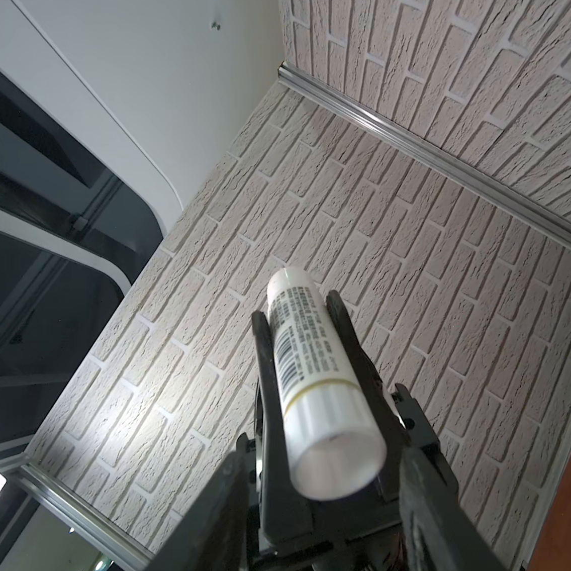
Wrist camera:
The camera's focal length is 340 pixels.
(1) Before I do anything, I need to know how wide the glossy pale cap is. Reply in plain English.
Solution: Something like 2.4 centimetres.
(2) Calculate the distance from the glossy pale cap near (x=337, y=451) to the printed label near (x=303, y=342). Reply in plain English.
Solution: They're about 3.6 centimetres apart.
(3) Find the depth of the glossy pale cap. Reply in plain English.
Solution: About 8.6 centimetres from the camera.
